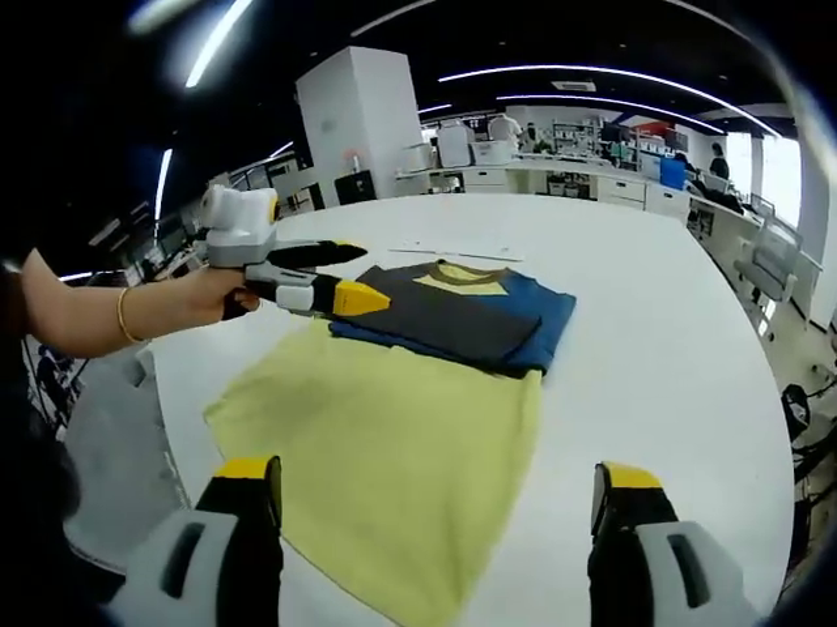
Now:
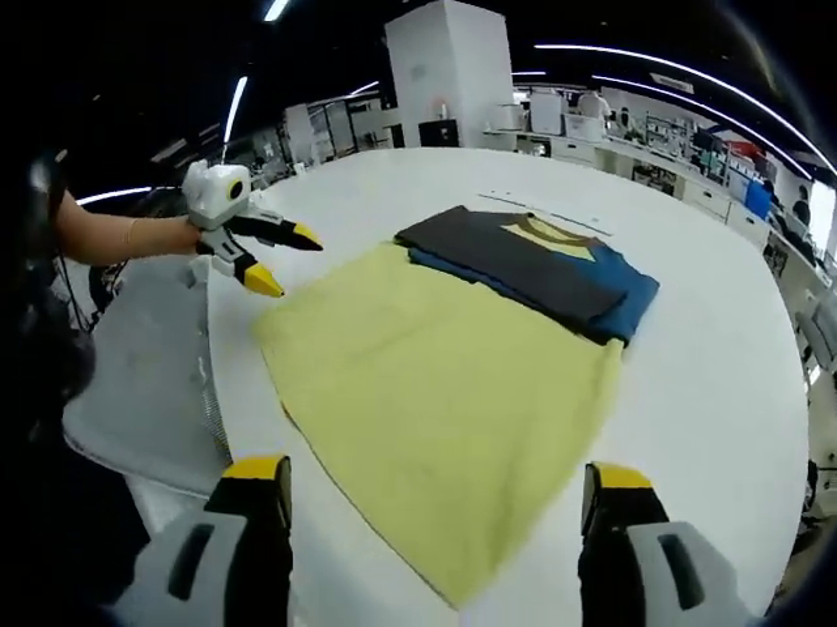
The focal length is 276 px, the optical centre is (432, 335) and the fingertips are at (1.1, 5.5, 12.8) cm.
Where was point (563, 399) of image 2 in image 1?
[487, 442]
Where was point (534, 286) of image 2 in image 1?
[448, 337]
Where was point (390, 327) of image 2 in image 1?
[321, 404]
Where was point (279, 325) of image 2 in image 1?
[225, 413]
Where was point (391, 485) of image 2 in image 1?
[349, 547]
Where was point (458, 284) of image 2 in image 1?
[377, 350]
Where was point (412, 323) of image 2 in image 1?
[340, 397]
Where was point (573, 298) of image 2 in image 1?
[487, 339]
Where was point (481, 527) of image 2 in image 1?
[436, 571]
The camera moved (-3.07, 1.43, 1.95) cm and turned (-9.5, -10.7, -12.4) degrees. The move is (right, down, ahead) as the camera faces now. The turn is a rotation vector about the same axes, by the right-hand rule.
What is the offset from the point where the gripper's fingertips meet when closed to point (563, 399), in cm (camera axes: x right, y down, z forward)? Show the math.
In image 1: (487, 442)
Lens distortion: too large to triangulate
Depth by eye ≈ 18.7 cm
Right of the camera ≈ 9.8 cm
Down from the camera ≈ 4.8 cm
From the fingertips = (right, down, depth) - fingertips = (9.8, 4.8, 18.7) - (1.1, 5.5, 12.8) = (8.7, -0.7, 5.9) cm
Would closing now pinch that exact spot? no
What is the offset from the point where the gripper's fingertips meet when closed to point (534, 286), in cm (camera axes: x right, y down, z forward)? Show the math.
In image 1: (448, 337)
Lens distortion: too large to triangulate
Depth by eye ≈ 27.9 cm
Right of the camera ≈ 10.9 cm
Down from the camera ≈ -5.2 cm
From the fingertips = (right, down, depth) - fingertips = (10.9, -5.2, 27.9) - (1.1, 5.5, 12.8) = (9.8, -10.7, 15.1) cm
Would closing now pinch that exact spot? no
